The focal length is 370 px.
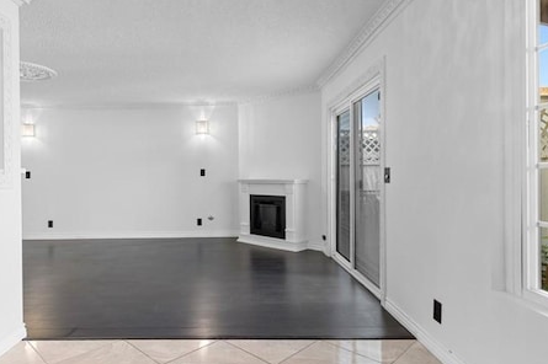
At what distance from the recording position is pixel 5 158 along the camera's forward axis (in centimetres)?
219

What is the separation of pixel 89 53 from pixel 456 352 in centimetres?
408

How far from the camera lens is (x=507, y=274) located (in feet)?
6.19

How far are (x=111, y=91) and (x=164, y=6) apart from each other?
3.14m

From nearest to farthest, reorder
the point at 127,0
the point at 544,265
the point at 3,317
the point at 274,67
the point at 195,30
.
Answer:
the point at 544,265, the point at 3,317, the point at 127,0, the point at 195,30, the point at 274,67

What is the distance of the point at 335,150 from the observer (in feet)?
16.6

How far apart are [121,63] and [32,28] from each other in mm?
1139

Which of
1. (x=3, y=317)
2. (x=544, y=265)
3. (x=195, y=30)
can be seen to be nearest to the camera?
(x=544, y=265)

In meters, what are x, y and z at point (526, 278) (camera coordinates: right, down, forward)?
(1.13, 0.44, 1.82)

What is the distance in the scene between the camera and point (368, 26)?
3307 mm

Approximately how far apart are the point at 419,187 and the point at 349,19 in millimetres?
1546

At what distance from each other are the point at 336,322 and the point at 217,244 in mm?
3392

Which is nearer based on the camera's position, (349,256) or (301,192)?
(349,256)

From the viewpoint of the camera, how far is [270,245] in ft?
19.2

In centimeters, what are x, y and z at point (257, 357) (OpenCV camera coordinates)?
(-11, 108, 226)

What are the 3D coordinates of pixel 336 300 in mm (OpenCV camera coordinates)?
(537, 1054, 3348)

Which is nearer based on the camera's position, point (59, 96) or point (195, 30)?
point (195, 30)

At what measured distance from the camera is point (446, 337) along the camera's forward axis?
2.30 m

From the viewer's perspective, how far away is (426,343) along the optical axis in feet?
8.17

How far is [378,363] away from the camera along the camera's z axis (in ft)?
7.45

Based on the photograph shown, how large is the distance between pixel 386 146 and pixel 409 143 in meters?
0.42

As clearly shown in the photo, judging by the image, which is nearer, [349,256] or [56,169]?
[349,256]

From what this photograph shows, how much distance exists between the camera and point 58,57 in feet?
12.3
